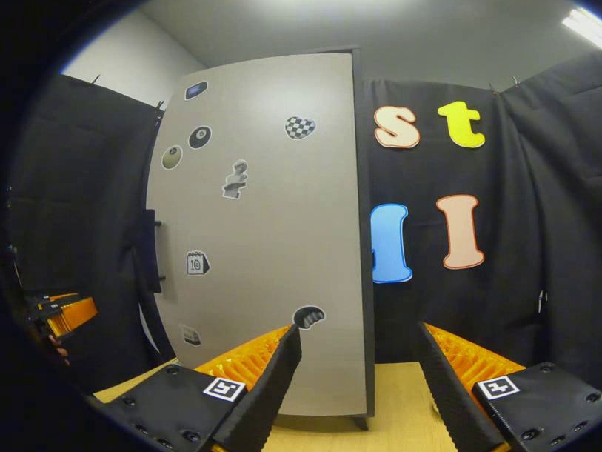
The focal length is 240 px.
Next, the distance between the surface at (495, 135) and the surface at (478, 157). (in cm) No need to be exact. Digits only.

17

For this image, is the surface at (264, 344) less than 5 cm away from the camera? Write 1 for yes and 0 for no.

0

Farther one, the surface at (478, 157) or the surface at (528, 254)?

surface at (478, 157)

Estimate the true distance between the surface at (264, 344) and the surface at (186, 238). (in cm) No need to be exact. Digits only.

31

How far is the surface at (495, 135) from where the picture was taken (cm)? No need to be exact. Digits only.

68

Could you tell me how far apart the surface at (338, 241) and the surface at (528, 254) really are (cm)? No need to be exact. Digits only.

80

